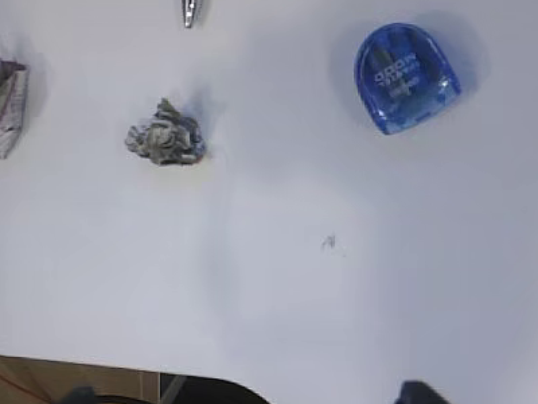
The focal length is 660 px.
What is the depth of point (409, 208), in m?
0.289
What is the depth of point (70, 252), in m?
0.363
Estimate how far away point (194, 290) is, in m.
0.336
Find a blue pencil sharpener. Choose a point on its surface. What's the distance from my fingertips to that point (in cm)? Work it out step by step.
Where the fingertips would meet: pixel (240, 402), depth ≈ 12.1 cm
Blue pencil sharpener: pixel (408, 81), depth ≈ 26.6 cm
Forward = object depth - fingertip depth = 26.6 - 12.1 = 14.5 cm
Right of the fingertips ≈ 6.6 cm
Down from the fingertips ≈ -9.9 cm
Straight-line distance = √(forward² + right² + down²) = √(14.5² + 6.6² + (-9.9)²) = 18.8 cm
